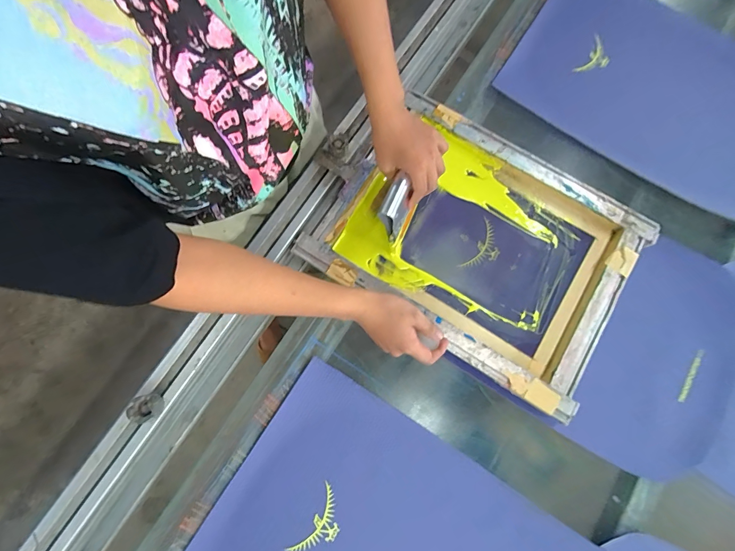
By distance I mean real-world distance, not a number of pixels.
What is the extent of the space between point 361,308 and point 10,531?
1.661m

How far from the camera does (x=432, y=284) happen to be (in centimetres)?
56.3

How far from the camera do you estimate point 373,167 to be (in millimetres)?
587

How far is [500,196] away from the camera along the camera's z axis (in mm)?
614

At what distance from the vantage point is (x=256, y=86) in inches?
11.84

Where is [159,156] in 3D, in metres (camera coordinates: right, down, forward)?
(-0.162, -0.093, 0.261)

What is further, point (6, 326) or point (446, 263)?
point (6, 326)

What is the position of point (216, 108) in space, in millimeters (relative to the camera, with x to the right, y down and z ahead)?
(-140, -154, 310)

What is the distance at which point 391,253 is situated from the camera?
1.880 feet

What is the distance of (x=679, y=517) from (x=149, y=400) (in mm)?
812

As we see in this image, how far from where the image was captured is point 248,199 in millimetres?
430

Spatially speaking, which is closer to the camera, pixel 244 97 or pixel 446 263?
pixel 244 97

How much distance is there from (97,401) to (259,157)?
142.5cm

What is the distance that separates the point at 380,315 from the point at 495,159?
384 mm

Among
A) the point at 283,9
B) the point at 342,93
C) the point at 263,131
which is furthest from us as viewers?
the point at 342,93

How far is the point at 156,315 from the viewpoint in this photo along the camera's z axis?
4.386 feet

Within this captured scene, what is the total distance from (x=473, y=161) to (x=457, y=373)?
0.380 m

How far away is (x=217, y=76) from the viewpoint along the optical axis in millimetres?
288

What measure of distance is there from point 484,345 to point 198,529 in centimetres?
50.0

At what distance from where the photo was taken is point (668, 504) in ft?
1.682

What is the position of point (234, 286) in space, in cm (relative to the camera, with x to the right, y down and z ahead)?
(-14.3, 1.2, 36.2)

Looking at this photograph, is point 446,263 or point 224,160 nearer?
point 224,160

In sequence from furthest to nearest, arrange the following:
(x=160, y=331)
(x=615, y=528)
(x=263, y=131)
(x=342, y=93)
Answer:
(x=342, y=93) → (x=160, y=331) → (x=615, y=528) → (x=263, y=131)
